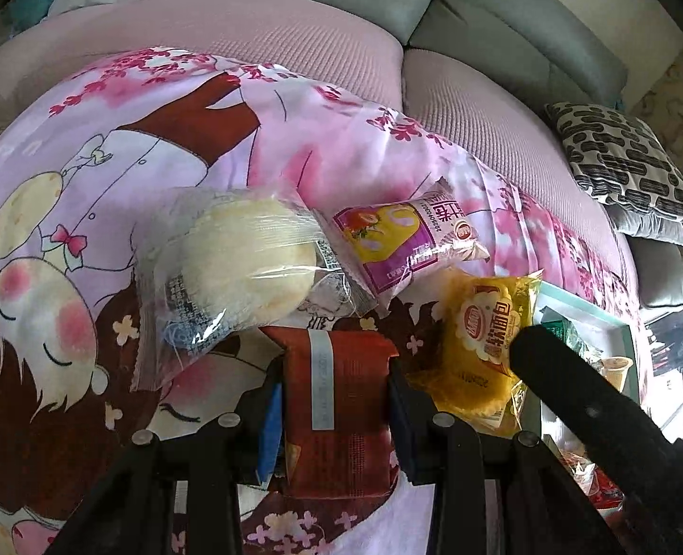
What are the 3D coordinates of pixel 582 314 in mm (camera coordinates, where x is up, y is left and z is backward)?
(-32, -239, -214)

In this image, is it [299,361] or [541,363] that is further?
[299,361]

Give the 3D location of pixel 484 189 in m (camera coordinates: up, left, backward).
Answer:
(0.087, -0.139, -0.250)

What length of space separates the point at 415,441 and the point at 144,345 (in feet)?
0.340

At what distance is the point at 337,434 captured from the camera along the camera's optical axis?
3.62 inches

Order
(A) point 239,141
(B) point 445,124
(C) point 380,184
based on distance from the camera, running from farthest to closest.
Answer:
(B) point 445,124, (C) point 380,184, (A) point 239,141

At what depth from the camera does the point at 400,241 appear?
139 millimetres

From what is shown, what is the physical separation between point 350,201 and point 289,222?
7.5 centimetres

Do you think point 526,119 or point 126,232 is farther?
point 526,119

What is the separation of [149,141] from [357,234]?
0.461ft

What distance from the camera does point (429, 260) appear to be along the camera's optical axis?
0.467ft

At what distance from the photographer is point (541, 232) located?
260 mm

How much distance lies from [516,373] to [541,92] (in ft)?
3.095

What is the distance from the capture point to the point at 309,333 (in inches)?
4.29

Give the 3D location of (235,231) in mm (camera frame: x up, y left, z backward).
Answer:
(17, 39, -101)

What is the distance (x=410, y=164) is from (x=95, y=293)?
0.756ft

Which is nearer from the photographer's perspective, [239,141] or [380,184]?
[239,141]

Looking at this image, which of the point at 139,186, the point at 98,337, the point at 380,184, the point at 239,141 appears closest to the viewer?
the point at 98,337

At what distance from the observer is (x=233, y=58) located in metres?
0.229

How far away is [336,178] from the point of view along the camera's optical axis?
0.591 feet

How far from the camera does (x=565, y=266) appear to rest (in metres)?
0.257

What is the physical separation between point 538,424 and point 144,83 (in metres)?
0.380

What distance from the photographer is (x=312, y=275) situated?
104 mm
